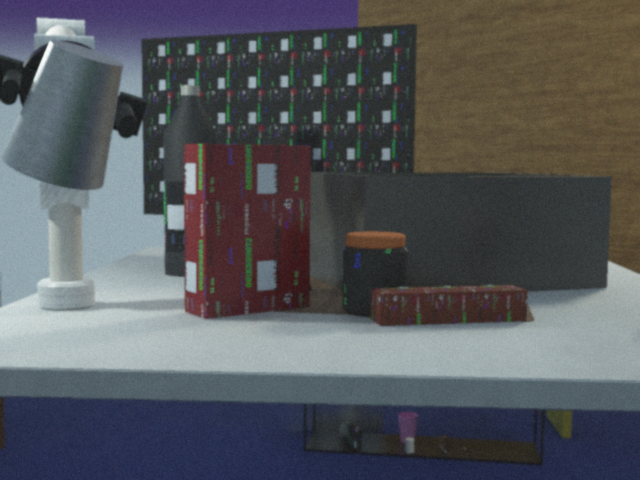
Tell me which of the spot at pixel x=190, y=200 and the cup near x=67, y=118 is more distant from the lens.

The spot at pixel x=190, y=200

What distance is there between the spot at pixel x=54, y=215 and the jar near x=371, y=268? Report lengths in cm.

Approximately 40.5 cm

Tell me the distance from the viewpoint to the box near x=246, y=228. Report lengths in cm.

Approximately 103.7 cm

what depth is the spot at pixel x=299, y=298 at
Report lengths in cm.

Approximately 109.2 cm

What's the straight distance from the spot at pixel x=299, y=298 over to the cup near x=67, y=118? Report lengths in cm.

Approximately 51.7 cm

